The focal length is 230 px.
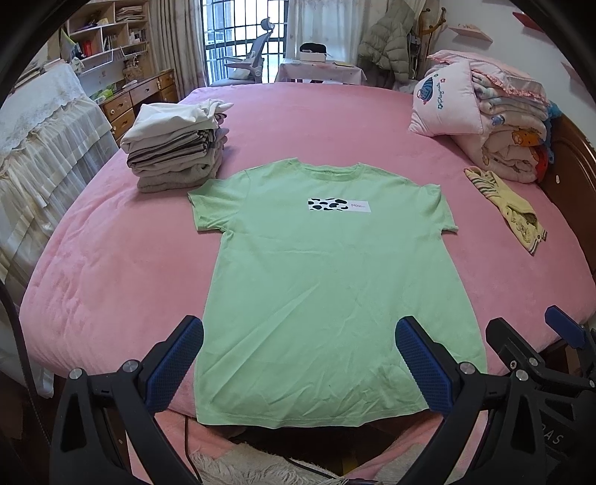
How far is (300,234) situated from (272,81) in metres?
2.26

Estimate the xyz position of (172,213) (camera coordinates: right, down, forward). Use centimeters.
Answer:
(-27.9, -9.1, 46.0)

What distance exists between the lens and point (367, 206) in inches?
19.18

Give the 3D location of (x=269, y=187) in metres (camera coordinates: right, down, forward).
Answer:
(-0.062, -0.152, 0.512)

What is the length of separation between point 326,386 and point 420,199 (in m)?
0.48

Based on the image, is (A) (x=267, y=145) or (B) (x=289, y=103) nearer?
(A) (x=267, y=145)

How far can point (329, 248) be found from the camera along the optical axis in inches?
16.11

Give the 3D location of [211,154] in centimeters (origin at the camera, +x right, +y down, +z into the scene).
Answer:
(-20.2, -23.6, 48.5)

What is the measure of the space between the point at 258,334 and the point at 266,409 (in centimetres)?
10.7

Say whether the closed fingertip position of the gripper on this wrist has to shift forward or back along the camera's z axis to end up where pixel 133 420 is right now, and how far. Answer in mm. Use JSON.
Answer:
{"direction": "back", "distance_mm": 90}

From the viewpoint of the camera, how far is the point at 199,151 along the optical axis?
44.2 centimetres

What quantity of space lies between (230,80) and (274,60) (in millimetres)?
574

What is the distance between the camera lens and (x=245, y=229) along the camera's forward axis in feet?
1.41

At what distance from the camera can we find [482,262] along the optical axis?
0.40 m

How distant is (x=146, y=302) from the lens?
0.33 m

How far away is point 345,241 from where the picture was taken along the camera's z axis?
0.42 m

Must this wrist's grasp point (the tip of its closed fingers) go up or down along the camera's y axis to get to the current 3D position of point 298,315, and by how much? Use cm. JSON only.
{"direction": "down", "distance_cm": 5.4}

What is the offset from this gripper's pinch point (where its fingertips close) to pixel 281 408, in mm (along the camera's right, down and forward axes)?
(-19, 163, 119)

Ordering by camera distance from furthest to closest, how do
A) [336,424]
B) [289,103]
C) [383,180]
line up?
[289,103], [383,180], [336,424]

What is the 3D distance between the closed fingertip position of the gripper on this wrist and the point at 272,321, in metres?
0.20

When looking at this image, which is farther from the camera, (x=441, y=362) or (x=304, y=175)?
(x=304, y=175)

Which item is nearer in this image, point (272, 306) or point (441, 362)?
point (441, 362)

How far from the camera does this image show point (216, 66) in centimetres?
185.5

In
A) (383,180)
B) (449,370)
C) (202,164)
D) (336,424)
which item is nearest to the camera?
(449,370)

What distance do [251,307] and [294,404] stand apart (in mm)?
154

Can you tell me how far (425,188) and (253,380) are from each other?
23.61 inches

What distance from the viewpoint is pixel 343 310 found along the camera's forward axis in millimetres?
333
